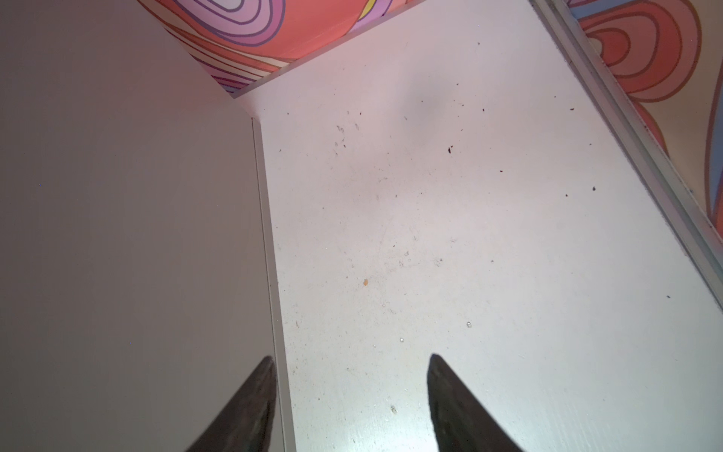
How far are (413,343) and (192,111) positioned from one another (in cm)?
37.0

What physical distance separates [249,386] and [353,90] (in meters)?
0.420

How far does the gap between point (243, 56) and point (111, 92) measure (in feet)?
1.033

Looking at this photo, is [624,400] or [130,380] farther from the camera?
[624,400]

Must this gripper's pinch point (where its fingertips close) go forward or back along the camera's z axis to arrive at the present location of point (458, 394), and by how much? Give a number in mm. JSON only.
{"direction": "back", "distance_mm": 22}

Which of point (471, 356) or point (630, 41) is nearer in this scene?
point (471, 356)

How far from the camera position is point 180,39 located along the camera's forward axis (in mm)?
427

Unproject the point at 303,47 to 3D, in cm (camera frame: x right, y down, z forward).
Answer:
(-8.1, -31.2, 47.4)

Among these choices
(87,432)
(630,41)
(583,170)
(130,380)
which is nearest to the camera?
(87,432)

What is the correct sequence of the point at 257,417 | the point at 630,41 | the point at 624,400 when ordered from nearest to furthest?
1. the point at 257,417
2. the point at 624,400
3. the point at 630,41

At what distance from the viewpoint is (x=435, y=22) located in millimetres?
395

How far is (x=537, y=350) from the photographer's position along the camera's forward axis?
0.859 ft

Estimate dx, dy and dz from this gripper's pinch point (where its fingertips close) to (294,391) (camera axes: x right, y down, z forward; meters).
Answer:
(-0.066, 0.151, 0.233)

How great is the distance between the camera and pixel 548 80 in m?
0.322

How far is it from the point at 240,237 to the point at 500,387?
0.337 meters

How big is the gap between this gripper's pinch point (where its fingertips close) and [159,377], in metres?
0.184

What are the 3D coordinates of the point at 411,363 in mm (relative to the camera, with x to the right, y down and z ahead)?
(75, 151, 295)

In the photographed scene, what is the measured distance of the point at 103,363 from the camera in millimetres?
164

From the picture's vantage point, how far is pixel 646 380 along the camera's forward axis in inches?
9.18

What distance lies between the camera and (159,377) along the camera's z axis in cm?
19.4

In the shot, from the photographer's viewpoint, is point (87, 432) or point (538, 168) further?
point (538, 168)

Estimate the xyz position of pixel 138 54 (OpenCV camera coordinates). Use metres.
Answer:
(-0.206, -0.159, 0.251)

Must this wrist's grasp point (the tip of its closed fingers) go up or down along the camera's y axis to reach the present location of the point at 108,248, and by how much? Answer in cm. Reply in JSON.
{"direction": "up", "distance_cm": 3.5}

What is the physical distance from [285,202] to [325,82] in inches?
8.12

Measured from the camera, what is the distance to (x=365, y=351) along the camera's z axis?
1.026 ft

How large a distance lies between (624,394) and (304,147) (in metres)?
0.460

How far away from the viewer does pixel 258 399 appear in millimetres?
74
